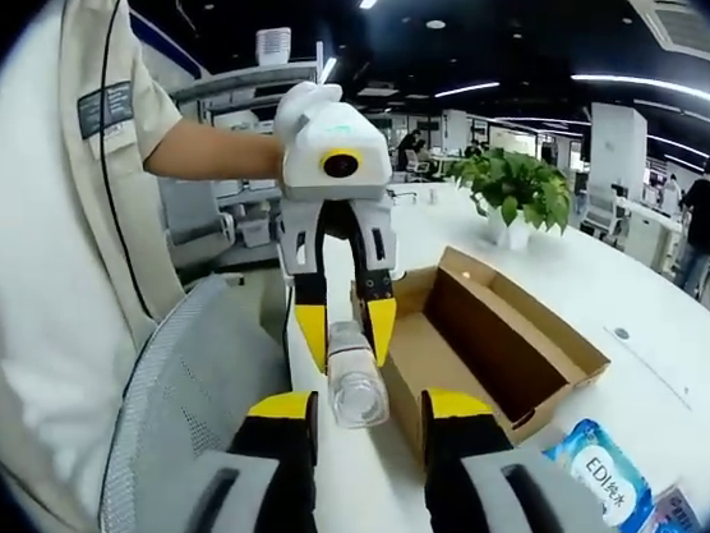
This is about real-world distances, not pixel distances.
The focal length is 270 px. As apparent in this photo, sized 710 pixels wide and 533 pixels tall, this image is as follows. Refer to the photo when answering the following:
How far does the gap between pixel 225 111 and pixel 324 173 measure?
412.7 cm

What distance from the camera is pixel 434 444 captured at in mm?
70

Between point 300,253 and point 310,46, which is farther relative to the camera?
point 310,46

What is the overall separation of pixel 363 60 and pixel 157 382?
5.214 meters

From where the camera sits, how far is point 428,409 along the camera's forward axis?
8.8cm

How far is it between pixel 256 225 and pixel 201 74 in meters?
2.397

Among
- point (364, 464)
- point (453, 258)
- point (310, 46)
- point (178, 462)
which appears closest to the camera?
point (178, 462)

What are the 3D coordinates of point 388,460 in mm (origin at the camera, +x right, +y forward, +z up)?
(33, 227, -204)

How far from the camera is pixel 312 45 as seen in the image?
9.456 ft

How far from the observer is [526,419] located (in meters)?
0.171

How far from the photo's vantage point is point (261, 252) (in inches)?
102.41

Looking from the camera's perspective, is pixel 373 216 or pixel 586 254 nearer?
pixel 373 216

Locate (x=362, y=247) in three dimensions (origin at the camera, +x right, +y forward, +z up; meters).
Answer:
(0.005, 0.196, 0.014)

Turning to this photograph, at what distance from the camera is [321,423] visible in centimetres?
27.6

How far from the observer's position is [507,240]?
2.304 ft

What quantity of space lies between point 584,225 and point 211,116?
531.1 centimetres

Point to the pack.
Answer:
(598, 473)

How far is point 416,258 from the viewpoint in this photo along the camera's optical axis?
0.676 m
